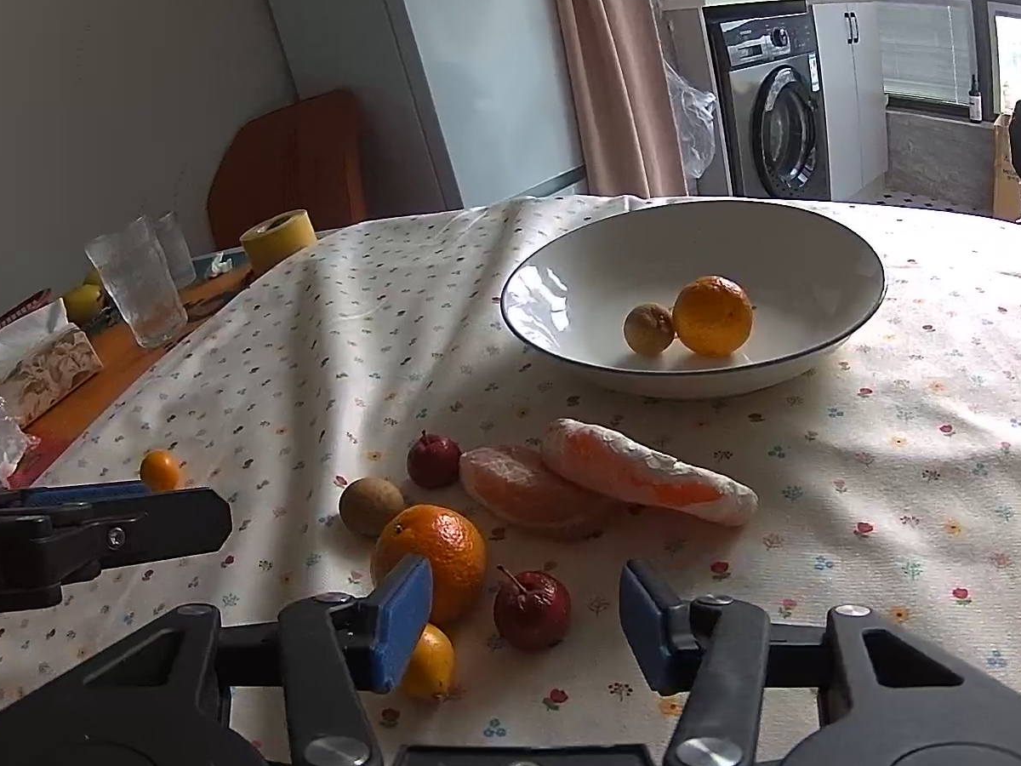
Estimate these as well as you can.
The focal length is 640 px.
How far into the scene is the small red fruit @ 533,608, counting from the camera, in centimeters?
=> ~19.9 cm
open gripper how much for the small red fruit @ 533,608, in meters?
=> ~0.025 m
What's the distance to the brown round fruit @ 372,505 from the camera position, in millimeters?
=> ~256 mm
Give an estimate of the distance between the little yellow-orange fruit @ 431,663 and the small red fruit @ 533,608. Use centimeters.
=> ~3.7 cm
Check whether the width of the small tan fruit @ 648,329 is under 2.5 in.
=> yep
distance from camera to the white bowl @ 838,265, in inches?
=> ~12.3 in
